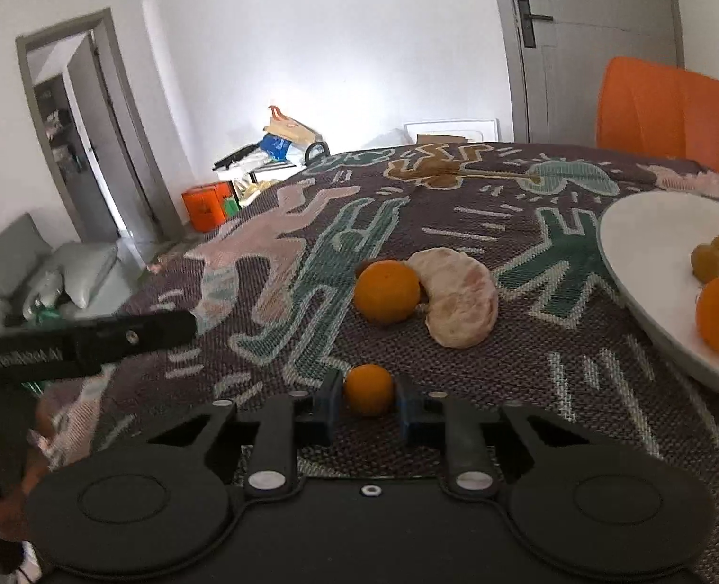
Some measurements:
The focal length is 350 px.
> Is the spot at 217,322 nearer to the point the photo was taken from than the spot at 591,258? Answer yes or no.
No.
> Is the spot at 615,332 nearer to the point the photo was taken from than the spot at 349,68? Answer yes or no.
Yes.
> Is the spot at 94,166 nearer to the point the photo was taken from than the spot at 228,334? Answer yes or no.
No.
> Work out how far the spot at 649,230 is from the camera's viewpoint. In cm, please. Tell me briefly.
Relative to the camera, the spot at 649,230 sits at a depth of 18.9 cm.
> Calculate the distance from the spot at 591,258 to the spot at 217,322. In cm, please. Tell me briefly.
Between the spot at 591,258 and the spot at 217,322, the distance is 27.6 cm.
